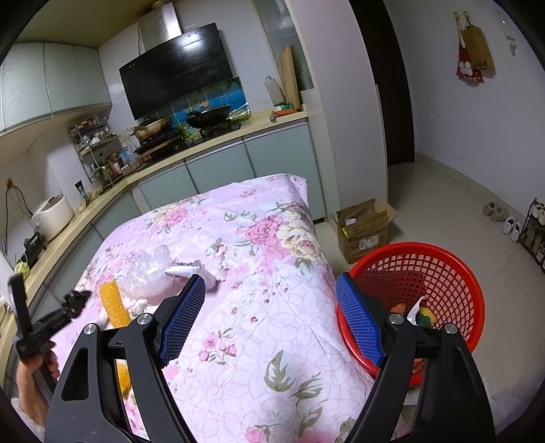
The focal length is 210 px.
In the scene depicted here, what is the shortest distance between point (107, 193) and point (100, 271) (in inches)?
33.54

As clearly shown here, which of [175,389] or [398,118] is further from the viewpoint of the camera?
[398,118]

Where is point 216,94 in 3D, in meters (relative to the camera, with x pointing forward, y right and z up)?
(1.381, -0.425, 1.018)

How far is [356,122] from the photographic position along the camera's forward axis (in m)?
0.849

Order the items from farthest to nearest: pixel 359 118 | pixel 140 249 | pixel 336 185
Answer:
pixel 336 185
pixel 359 118
pixel 140 249

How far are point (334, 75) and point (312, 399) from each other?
3.392ft

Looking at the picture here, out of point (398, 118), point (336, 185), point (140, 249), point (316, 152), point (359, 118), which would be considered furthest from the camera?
point (398, 118)

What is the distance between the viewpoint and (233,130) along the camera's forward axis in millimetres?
1137

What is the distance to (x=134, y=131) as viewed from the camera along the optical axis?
1.104m

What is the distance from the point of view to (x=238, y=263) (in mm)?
316

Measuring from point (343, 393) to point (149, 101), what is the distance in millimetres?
1835

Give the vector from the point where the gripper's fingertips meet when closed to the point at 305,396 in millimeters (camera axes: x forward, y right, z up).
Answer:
(11, 30, -120)

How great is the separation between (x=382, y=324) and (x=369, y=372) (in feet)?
0.497

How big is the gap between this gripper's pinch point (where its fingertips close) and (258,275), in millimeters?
160

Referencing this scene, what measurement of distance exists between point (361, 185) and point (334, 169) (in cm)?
19.0

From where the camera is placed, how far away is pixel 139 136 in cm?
114.4

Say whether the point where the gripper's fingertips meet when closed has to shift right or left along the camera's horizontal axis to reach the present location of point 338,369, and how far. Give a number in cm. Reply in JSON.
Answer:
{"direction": "right", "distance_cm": 6.2}

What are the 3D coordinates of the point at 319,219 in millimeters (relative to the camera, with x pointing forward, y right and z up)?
(1485, 350, 34)

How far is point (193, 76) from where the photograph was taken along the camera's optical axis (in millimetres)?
1188

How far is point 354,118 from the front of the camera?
0.840 metres

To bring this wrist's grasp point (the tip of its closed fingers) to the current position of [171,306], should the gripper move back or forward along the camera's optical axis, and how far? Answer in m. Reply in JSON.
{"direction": "back", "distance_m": 0.048}

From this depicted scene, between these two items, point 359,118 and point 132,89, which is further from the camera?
point 132,89

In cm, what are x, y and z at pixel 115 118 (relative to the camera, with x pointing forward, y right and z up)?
(128.0, -134.5, 91.5)

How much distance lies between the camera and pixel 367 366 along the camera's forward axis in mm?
156

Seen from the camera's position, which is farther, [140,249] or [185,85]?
[185,85]

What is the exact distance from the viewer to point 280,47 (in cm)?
100.9

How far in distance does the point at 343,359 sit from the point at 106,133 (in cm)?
194.3
